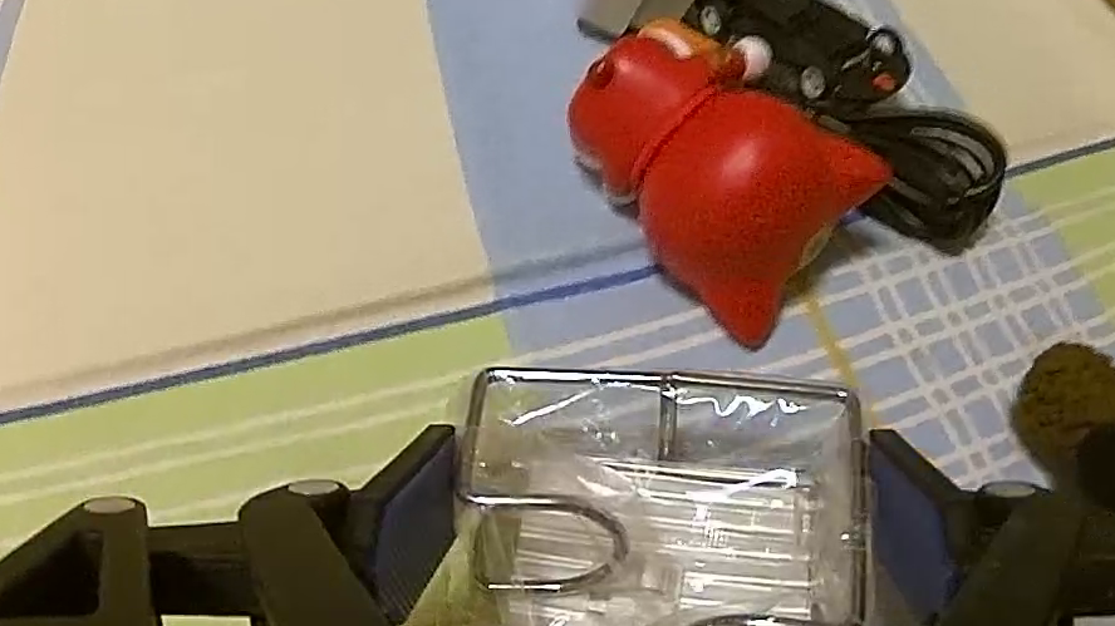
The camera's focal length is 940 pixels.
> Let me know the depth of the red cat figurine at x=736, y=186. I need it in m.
0.200
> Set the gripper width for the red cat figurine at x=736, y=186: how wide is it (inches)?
1.7
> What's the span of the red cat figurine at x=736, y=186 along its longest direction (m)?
0.065
